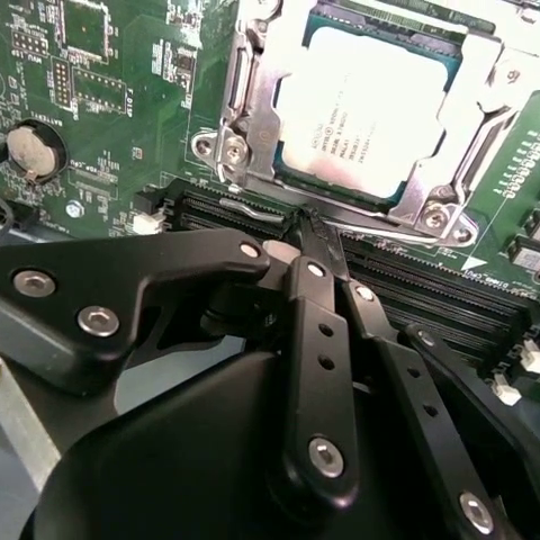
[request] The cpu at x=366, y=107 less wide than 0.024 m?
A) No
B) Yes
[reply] A
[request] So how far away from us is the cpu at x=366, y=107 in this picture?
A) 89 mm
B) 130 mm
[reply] B
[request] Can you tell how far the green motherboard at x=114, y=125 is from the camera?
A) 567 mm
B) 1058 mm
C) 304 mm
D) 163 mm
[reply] D
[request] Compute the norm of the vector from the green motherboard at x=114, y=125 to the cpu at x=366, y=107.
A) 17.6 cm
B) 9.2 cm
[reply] B
